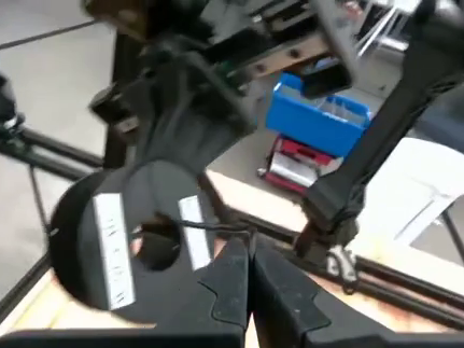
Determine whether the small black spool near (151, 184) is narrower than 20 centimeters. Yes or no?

yes

